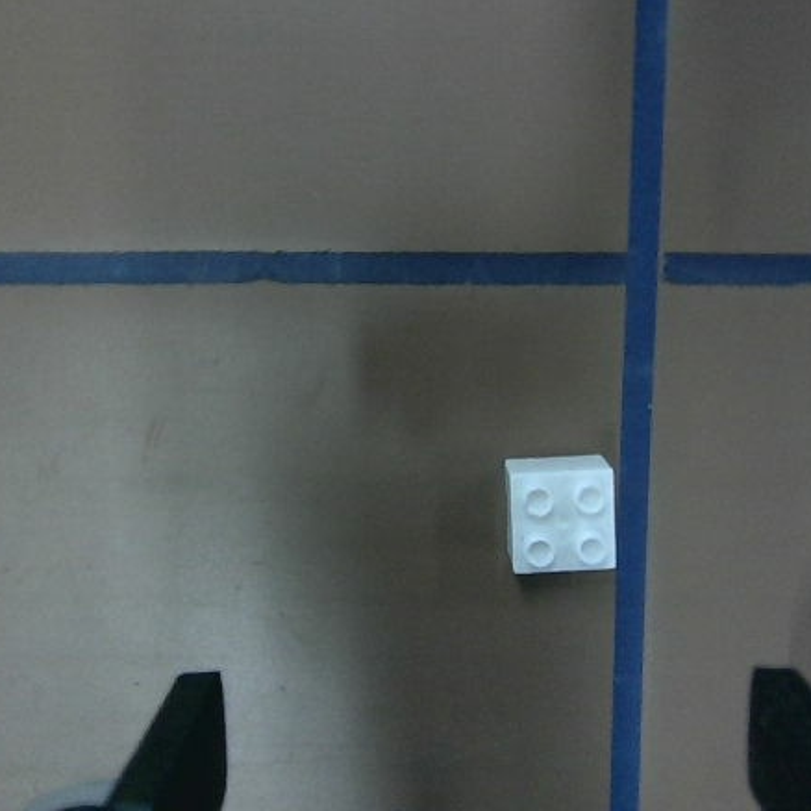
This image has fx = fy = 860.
fingertips to the white blocks at [560, 515] ... right by 2.6 centimetres / up by 0.7 centimetres / forward by 8.4 centimetres
